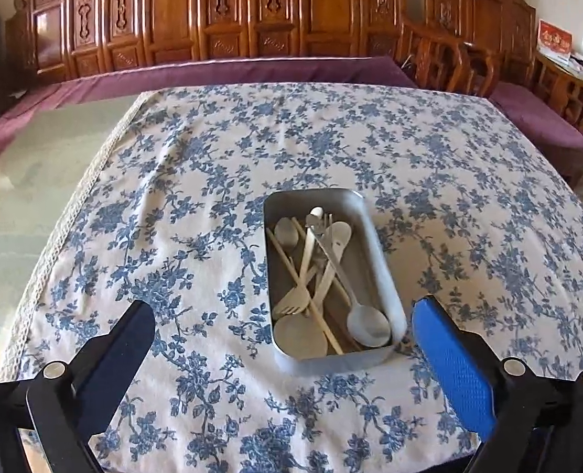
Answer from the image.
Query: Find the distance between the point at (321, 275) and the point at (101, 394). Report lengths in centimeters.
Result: Roughly 28.6 centimetres.
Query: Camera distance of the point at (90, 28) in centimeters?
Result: Roughly 108.0 centimetres.
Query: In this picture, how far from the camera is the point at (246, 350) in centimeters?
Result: Roughly 30.8 centimetres.
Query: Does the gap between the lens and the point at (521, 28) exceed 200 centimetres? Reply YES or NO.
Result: NO.
